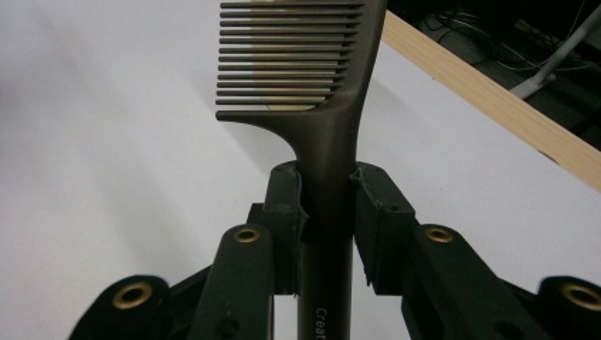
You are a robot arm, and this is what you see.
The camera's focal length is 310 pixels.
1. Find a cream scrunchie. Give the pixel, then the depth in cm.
Not in the image
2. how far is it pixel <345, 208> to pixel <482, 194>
24.5 cm
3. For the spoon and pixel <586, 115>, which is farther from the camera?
Not in the image
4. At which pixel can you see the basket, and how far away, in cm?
No basket in view
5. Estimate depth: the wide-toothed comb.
7.7 cm
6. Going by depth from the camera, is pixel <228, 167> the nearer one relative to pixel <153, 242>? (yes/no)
No
